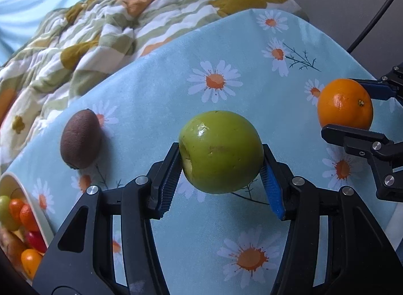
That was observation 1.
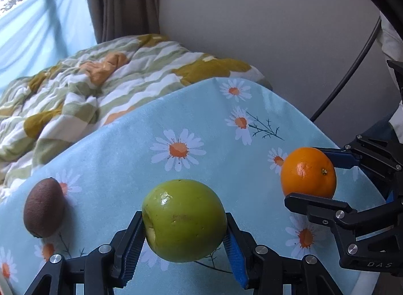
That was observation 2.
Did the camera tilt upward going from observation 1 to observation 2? Yes
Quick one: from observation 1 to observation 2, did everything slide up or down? Down
